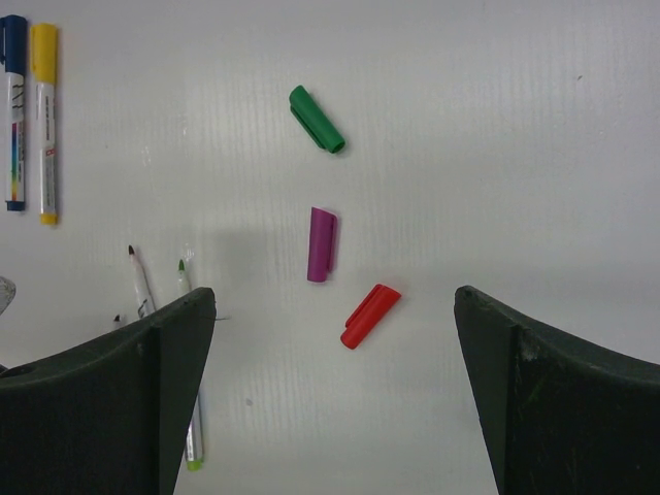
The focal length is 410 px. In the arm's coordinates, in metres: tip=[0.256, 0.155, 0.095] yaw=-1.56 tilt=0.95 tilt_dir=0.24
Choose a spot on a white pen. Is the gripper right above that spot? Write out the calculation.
White pen: pixel (193, 448)
Spot straight below the gripper: (377, 284)
Error right in the image ≈ -0.121 m
Error up in the image ≈ -0.106 m
Image right, in the arm's axes = (cos(yaw), sin(yaw)) = (cos(-1.56), sin(-1.56)) = (0.011, -1.000)
Image up, in the arm's axes = (-sin(yaw), cos(yaw)) = (1.000, 0.011)
Move = error right * image right + error up * image up = -0.121 * (0.011, -1.000) + (-0.106) * (1.000, 0.011) = (-0.107, 0.120) m
Target = tip + move = (0.256, 0.155) + (-0.107, 0.120) = (0.149, 0.275) m
Distance to move = sqrt((-0.107)^2 + 0.120^2) = 0.161 m
Lined up (within 0.02 m)? 0.161 >= 0.02, so no
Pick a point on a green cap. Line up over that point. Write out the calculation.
Green cap: pixel (310, 116)
Spot straight below the gripper: (377, 284)
Error right in the image ≈ -0.035 m
Error up in the image ≈ 0.093 m
Image right, in the arm's axes = (cos(yaw), sin(yaw)) = (cos(-1.56), sin(-1.56)) = (0.011, -1.000)
Image up, in the arm's axes = (-sin(yaw), cos(yaw)) = (1.000, 0.011)
Move = error right * image right + error up * image up = -0.035 * (0.011, -1.000) + 0.093 * (1.000, 0.011) = (0.093, 0.036) m
Target = tip + move = (0.256, 0.155) + (0.093, 0.036) = (0.349, 0.191) m
Distance to move = sqrt(0.093^2 + 0.036^2) = 0.100 m
Lined up to begin with (within 0.02 m)? 0.100 >= 0.02, so no
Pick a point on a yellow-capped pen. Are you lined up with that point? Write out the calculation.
Yellow-capped pen: pixel (42, 33)
Spot straight below the gripper: (377, 284)
Error right in the image ≈ -0.231 m
Error up in the image ≈ 0.173 m
Image right, in the arm's axes = (cos(yaw), sin(yaw)) = (cos(-1.56), sin(-1.56)) = (0.011, -1.000)
Image up, in the arm's axes = (-sin(yaw), cos(yaw)) = (1.000, 0.011)
Move = error right * image right + error up * image up = -0.231 * (0.011, -1.000) + 0.173 * (1.000, 0.011) = (0.170, 0.233) m
Target = tip + move = (0.256, 0.155) + (0.170, 0.233) = (0.426, 0.388) m
Distance to move = sqrt(0.170^2 + 0.233^2) = 0.288 m
Lined up (within 0.02 m)? 0.288 >= 0.02, so no
